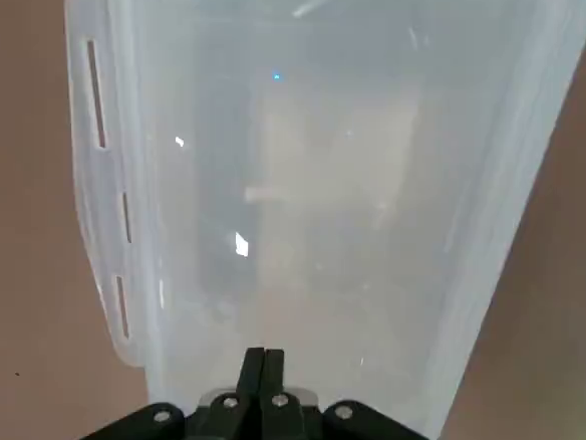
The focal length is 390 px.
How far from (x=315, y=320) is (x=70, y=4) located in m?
0.263

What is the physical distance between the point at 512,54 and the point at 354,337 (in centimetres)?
22.1

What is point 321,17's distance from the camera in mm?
224

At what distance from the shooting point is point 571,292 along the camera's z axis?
30.4 centimetres

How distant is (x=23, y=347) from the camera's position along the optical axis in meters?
0.333

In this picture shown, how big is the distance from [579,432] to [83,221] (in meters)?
0.483

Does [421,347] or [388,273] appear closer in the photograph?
[388,273]

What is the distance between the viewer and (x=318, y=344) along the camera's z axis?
0.306m

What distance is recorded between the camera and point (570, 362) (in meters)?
0.333

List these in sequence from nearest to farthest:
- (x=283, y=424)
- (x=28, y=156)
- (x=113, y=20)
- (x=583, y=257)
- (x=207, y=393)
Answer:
(x=283, y=424)
(x=113, y=20)
(x=28, y=156)
(x=583, y=257)
(x=207, y=393)

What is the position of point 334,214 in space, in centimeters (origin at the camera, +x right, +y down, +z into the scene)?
(2.9, -0.4, 26.8)

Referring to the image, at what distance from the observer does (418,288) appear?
0.955ft

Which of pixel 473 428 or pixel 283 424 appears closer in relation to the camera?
pixel 283 424

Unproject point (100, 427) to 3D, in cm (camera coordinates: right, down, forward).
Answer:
(-19.0, 20.5, 37.4)

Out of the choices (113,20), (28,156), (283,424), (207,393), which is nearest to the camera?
(283,424)

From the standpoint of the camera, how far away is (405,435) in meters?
0.091

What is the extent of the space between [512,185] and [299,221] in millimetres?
148

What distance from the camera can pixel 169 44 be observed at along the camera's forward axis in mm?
235

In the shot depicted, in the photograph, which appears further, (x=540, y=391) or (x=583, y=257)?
(x=540, y=391)

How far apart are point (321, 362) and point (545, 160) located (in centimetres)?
21.9

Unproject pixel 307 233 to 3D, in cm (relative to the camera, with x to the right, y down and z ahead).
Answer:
(1.0, 1.0, 27.4)

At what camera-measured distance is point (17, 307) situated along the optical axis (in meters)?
0.316

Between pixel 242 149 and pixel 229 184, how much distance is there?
27 mm
